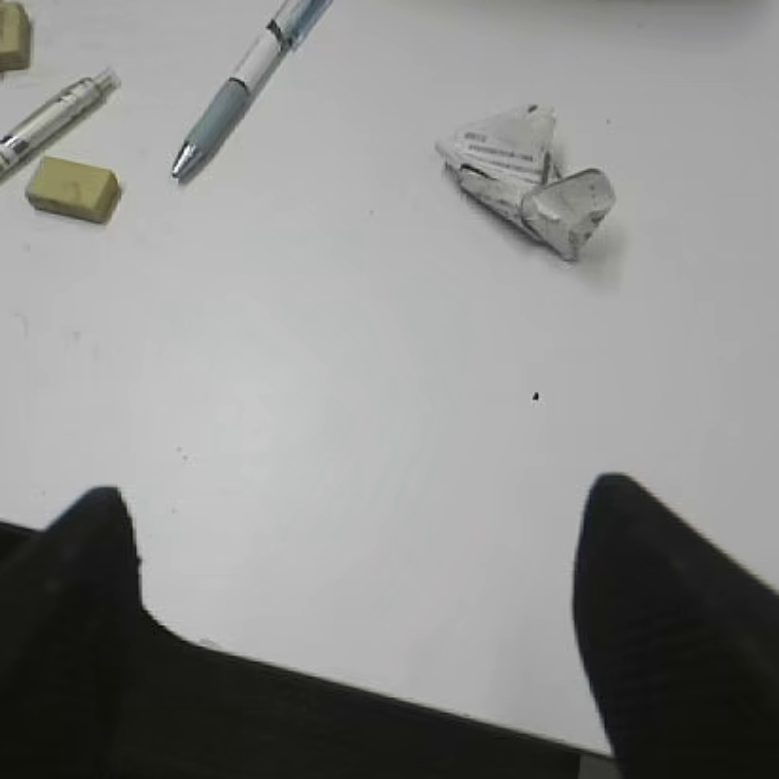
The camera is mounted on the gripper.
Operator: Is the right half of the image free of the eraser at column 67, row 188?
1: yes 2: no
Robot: 1
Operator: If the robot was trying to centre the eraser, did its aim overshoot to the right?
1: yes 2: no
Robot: 1
